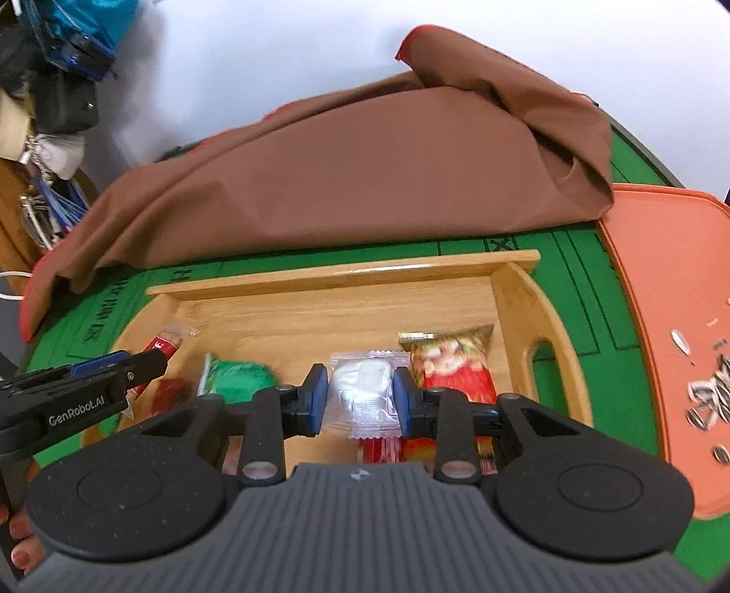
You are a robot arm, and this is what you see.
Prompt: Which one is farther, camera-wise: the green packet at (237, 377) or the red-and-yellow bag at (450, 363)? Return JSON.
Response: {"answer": "green packet"}

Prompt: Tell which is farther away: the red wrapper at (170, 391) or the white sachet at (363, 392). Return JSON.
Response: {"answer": "red wrapper"}

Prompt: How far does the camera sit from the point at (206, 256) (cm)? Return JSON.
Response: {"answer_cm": 35.3}

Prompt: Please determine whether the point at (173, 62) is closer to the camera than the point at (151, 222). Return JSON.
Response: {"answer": false}

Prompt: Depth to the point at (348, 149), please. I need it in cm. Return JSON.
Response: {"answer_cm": 33.9}

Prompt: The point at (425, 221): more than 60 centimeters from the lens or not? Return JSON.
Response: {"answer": false}

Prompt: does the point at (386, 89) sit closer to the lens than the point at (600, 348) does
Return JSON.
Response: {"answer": false}

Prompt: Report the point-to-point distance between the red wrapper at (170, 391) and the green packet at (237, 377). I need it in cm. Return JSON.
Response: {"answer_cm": 7.0}

